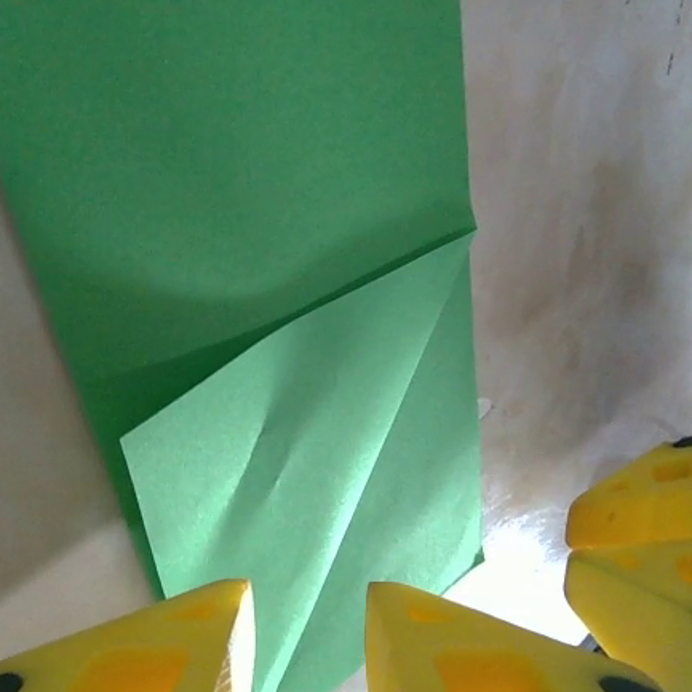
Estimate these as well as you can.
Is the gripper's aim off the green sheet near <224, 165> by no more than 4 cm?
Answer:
No
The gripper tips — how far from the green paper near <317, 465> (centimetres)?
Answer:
4.5 cm
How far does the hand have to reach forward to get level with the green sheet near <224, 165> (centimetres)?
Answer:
4.0 cm
